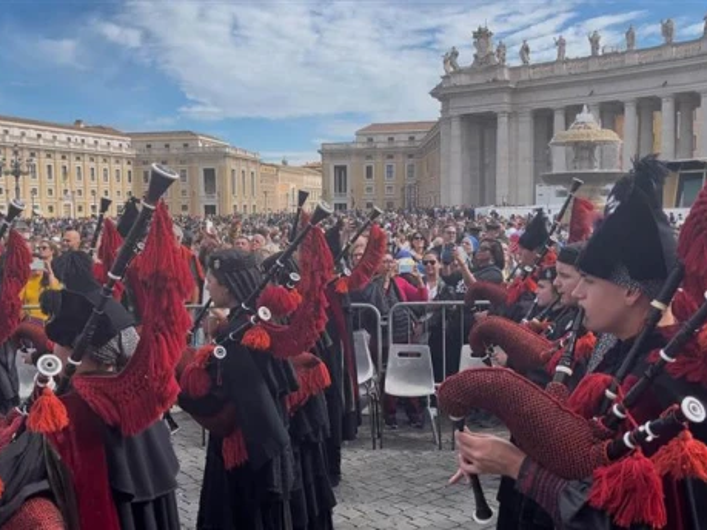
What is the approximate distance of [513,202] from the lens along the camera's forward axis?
200 feet

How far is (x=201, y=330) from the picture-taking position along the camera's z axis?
9562 mm

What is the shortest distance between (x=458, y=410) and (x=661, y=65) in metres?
57.6

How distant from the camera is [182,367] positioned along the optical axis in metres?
4.84

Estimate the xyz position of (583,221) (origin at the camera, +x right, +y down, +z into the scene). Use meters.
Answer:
(1.68, -0.32, 5.60)

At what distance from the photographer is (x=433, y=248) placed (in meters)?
14.3

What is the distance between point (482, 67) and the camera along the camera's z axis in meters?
63.9

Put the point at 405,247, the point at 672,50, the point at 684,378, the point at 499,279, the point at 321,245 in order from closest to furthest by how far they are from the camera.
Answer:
1. the point at 684,378
2. the point at 321,245
3. the point at 499,279
4. the point at 405,247
5. the point at 672,50

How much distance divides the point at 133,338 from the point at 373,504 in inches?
161

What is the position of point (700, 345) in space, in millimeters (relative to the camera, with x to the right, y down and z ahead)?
(1023, 239, 2279)

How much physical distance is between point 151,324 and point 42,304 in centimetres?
175

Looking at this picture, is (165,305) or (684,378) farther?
(165,305)

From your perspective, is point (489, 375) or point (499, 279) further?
point (499, 279)

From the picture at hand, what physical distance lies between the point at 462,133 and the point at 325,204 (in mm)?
60587

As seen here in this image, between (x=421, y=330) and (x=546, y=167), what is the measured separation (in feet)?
180

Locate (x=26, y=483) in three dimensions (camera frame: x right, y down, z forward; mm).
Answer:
(-1149, 767, 2594)

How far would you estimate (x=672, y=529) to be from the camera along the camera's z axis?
237 cm

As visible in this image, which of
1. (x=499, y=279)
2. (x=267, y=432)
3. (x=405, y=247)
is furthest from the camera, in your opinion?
(x=405, y=247)

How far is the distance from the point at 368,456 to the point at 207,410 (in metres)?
3.81

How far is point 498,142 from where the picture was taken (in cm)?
6221

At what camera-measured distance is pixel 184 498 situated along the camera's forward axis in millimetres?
6802

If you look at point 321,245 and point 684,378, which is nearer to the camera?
point 684,378

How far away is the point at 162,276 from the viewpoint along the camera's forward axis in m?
2.88
